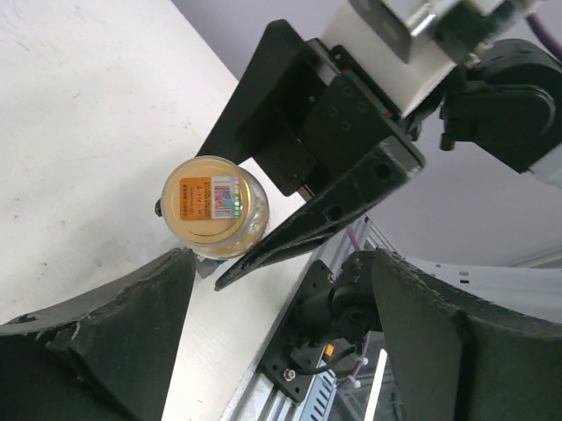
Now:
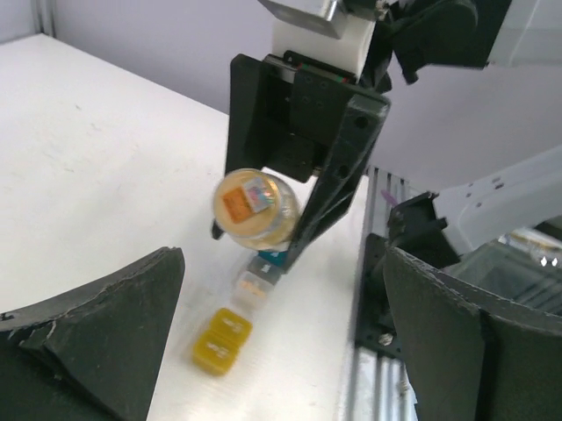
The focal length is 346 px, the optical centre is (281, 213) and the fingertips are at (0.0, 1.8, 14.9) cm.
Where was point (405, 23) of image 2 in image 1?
[481, 88]
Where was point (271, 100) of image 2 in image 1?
[294, 91]
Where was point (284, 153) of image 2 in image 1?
[280, 155]
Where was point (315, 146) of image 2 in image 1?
[316, 165]
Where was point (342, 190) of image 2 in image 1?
[322, 231]
